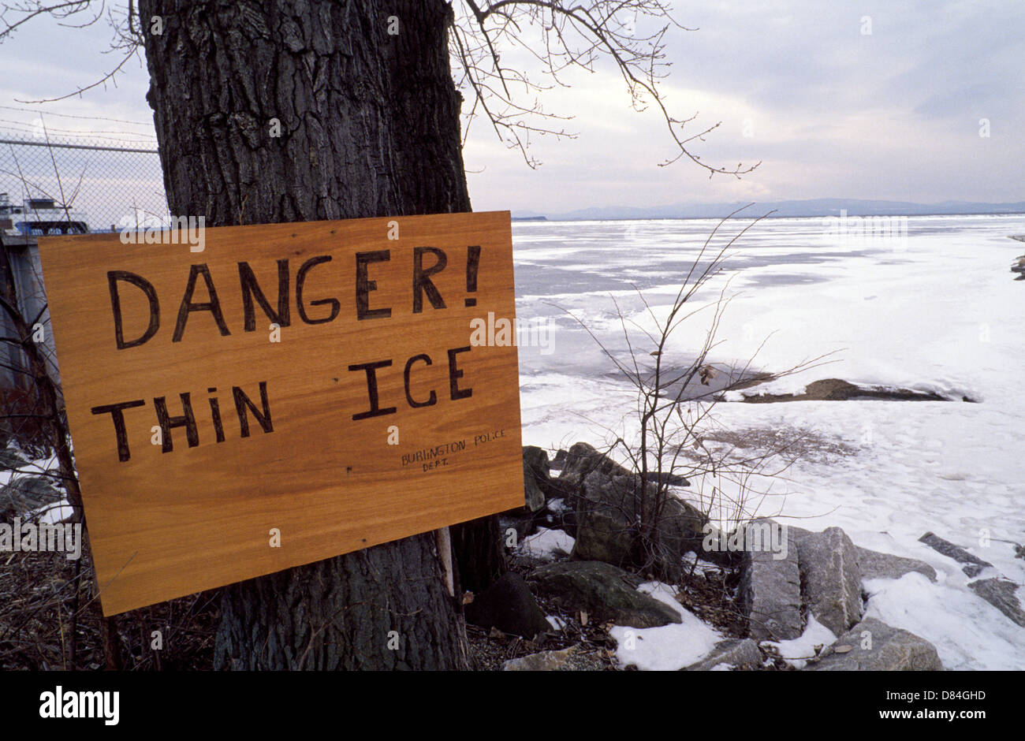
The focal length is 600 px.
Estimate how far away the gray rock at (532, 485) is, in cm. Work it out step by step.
Edge pixels: (528, 462), (529, 511)
True span ~ 33.9 cm
Apparent span = sqrt((529 - 528)**2 + (511 - 462)**2) = 49 px
Distance = focal length * true span / apparent span = 600 * 33.9 / 49 = 415.1 cm
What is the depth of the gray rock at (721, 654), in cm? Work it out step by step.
Edge pixels: (682, 667), (762, 665)
True span ~ 36.3 cm
Apparent span = sqrt((762 - 682)**2 + (667 - 665)**2) = 80 px
Distance = focal length * true span / apparent span = 600 * 36.3 / 80 = 272.2 cm
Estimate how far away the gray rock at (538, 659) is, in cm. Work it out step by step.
Edge pixels: (502, 666), (568, 658)
True span ~ 27.8 cm
Apparent span = sqrt((568 - 502)**2 + (666 - 658)**2) = 66 px
Distance = focal length * true span / apparent span = 600 * 27.8 / 66 = 252.7 cm
